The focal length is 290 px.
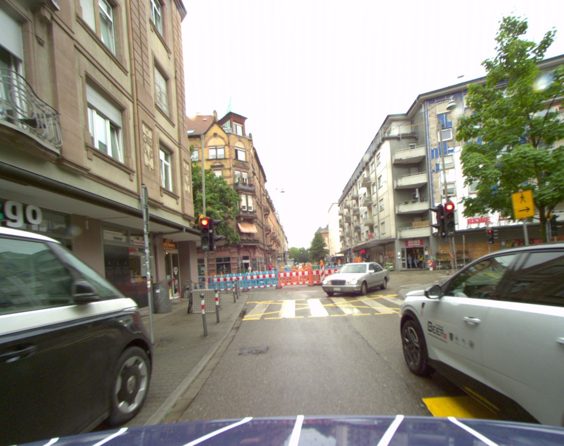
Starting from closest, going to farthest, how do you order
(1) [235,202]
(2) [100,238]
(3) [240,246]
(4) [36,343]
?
(4) [36,343], (2) [100,238], (1) [235,202], (3) [240,246]

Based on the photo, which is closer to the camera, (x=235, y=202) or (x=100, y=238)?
(x=100, y=238)

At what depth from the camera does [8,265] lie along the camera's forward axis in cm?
208

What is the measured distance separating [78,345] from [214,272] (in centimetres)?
3629

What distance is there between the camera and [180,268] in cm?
1504

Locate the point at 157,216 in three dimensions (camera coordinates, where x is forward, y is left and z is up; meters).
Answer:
(12.62, 5.02, 0.20)

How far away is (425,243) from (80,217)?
99.2ft

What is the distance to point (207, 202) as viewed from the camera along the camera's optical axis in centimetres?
3345

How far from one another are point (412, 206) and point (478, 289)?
99.5ft

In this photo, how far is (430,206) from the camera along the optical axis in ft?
96.9

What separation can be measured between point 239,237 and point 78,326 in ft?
103

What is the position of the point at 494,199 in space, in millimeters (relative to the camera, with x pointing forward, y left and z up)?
(9707, -7215, 772)

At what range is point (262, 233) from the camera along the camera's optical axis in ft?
157

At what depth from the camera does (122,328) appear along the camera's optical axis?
3.07 meters

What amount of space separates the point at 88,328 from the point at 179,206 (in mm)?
13052

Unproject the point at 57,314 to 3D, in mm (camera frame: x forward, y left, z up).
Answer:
(2342, 1748, -721)

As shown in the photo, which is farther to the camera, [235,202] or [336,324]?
[235,202]

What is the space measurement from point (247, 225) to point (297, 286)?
66.2ft

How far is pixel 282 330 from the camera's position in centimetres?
706

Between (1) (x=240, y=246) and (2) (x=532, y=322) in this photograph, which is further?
(1) (x=240, y=246)

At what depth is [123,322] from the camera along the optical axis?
10.3 feet

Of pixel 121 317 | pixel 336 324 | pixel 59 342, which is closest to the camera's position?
pixel 59 342

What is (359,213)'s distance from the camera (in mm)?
47181
